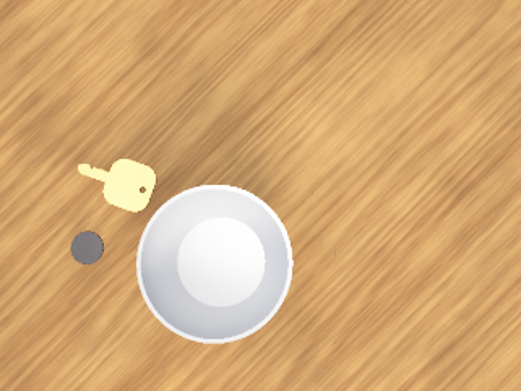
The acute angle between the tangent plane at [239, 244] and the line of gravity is 90°.
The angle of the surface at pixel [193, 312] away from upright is 43°.
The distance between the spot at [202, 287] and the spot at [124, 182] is 7.7 centimeters.
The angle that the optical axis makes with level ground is 84°.
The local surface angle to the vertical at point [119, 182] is 90°.
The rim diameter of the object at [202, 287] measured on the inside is 8.2 centimeters.
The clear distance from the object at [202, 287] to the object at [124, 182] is 2.2 centimeters.
